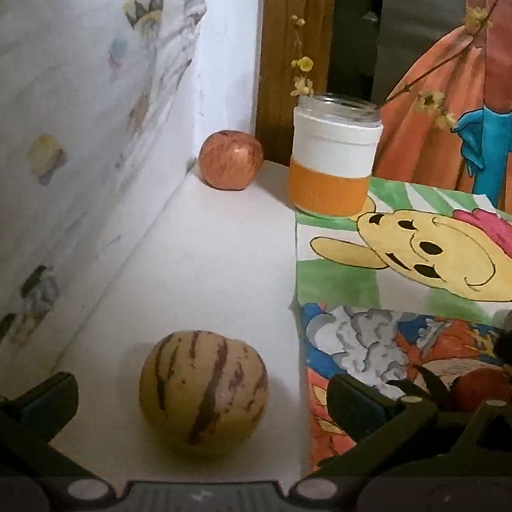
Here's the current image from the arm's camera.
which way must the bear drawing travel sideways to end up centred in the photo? left
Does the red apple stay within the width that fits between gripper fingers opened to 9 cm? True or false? true
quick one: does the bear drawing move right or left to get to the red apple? left
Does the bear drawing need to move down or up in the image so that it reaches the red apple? up
